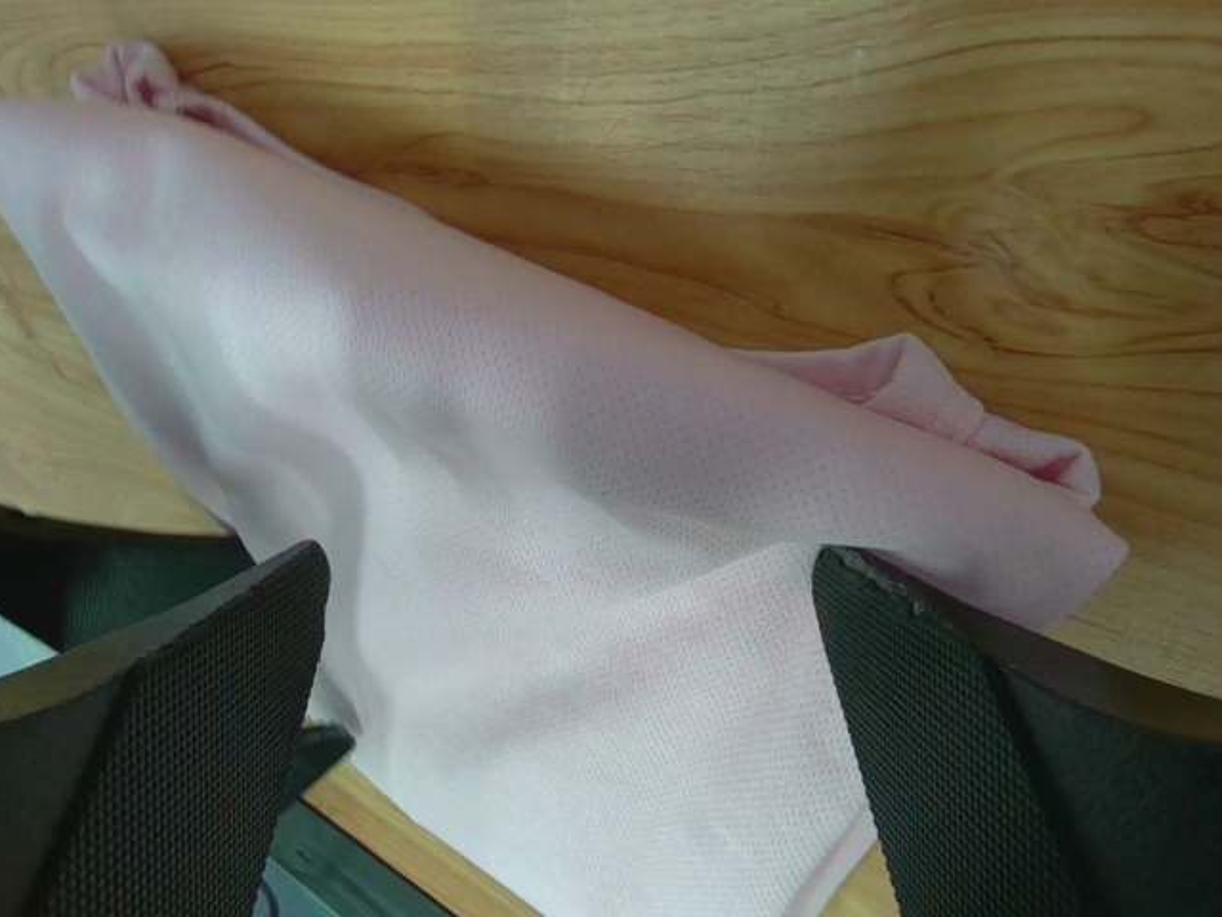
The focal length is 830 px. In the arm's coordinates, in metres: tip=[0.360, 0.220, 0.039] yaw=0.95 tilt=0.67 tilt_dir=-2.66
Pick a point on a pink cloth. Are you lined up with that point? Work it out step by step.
Pink cloth: at (541, 516)
Spot straight below the gripper: (604, 524)
Offset right in the image ≈ -0.015 m
Offset up in the image ≈ -0.006 m
Image right, in the arm's axes = (cos(yaw), sin(yaw)) = (cos(0.95), sin(0.95)) = (0.582, 0.813)
Image up, in the arm's axes = (-sin(yaw), cos(yaw)) = (-0.813, 0.582)
Move = offset right × image right + offset up × image up = -0.015 × (0.582, 0.813) + (-0.006) × (-0.813, 0.582) = (-0.004, -0.016) m
New position = tip + move = (0.360, 0.220) + (-0.004, -0.016) = (0.356, 0.204) m
Distance to move = √((-0.004)² + (-0.016)²) = 0.016 m
Lined up (within 0.02 m)? 0.016 < 0.02, so yes
